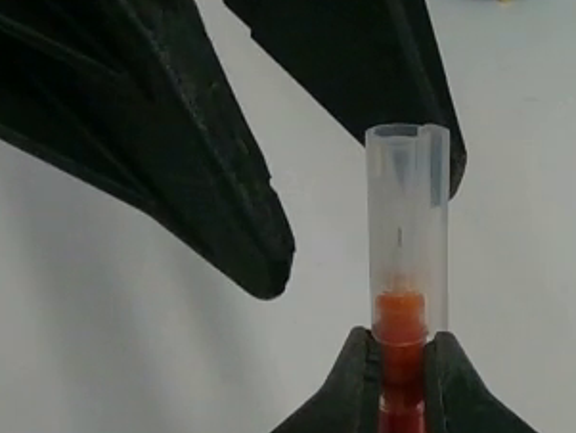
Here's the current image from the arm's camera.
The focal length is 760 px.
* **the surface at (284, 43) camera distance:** 167mm
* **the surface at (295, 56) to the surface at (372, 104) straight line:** 24mm
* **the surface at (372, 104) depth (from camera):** 151mm
